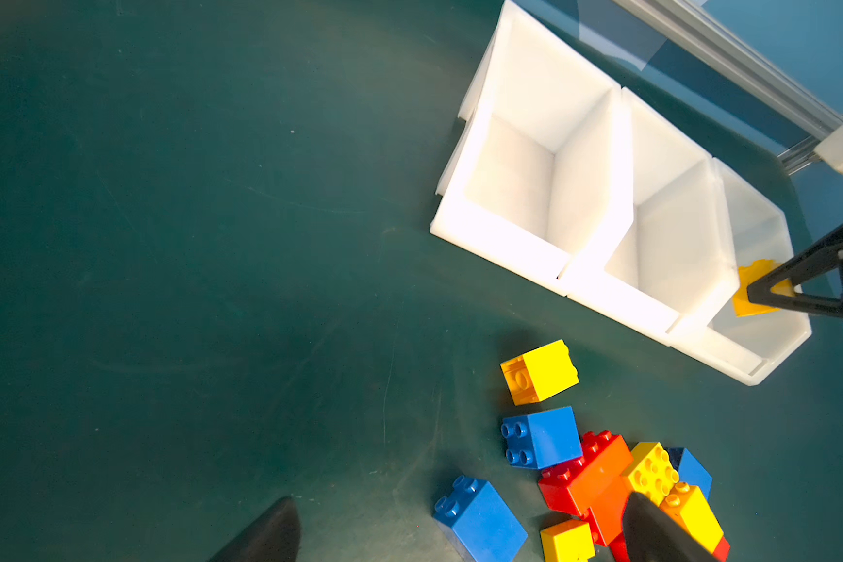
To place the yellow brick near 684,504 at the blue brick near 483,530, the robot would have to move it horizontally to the left in the image.
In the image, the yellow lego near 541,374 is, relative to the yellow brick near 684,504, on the left.
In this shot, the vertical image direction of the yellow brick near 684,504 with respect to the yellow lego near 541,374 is down.
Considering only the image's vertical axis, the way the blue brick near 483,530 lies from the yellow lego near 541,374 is down.
